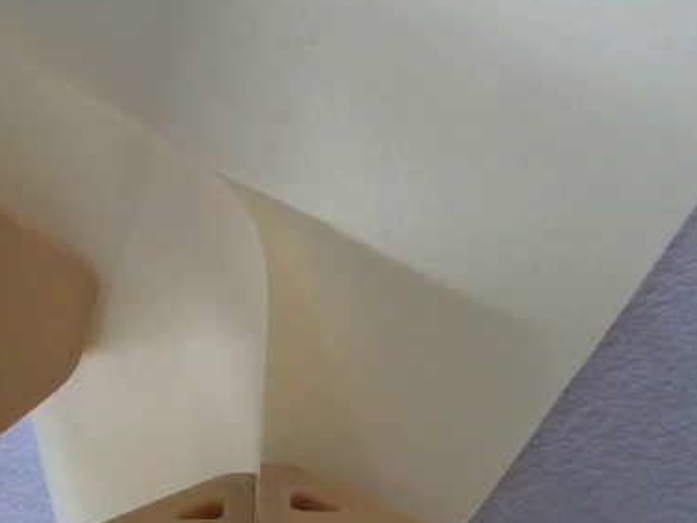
The spot at (54, 317) has a depth from the camera of 82 mm.
The spot at (647, 496) has a depth from the camera of 85 mm.
The spot at (476, 110) has a depth from the camera of 85 mm.
The spot at (168, 93) has a depth from the camera of 93 mm.
The spot at (653, 417) has a depth from the camera of 84 mm.
The spot at (413, 19) has a depth from the camera of 85 mm.
The z-distance from the camera to the spot at (183, 296) is 96 mm.
